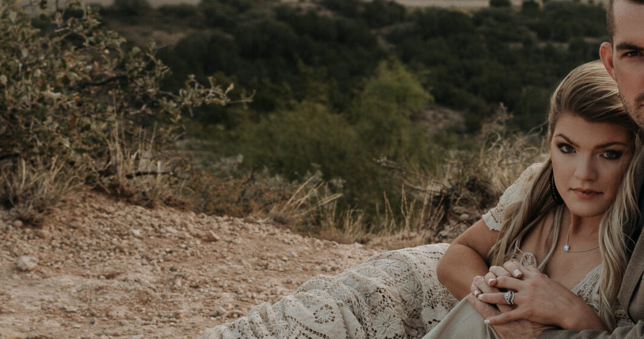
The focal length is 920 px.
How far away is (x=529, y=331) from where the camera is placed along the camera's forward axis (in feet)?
8.07

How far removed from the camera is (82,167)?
235 inches

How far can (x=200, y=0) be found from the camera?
28.8 m

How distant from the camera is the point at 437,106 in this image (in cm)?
1948

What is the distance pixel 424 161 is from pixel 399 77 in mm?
5160

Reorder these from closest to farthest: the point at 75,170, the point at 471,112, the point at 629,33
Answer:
1. the point at 629,33
2. the point at 75,170
3. the point at 471,112

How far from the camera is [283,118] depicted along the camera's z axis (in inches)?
489

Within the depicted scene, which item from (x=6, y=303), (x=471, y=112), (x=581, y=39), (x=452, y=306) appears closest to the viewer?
(x=452, y=306)

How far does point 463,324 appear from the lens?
8.41 ft

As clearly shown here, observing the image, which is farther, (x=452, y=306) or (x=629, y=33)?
(x=452, y=306)

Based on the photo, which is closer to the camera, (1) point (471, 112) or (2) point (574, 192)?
(2) point (574, 192)

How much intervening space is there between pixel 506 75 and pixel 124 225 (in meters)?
16.5

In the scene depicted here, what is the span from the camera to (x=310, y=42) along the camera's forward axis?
22.9 m

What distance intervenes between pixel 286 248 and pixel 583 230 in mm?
3063

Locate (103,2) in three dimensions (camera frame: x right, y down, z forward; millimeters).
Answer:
(-6203, -4730, 27709)

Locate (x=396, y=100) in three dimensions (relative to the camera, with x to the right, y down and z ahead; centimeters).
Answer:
(112, -101, 1375)

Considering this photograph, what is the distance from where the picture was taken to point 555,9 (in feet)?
94.5

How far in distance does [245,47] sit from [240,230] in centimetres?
1692

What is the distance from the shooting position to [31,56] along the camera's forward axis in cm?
614

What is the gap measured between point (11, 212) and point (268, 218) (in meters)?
1.61

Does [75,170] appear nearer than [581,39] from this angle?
Yes

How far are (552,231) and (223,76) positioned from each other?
1563cm

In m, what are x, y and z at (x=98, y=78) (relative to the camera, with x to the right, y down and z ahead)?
(-1.56, -0.63, 6.75)
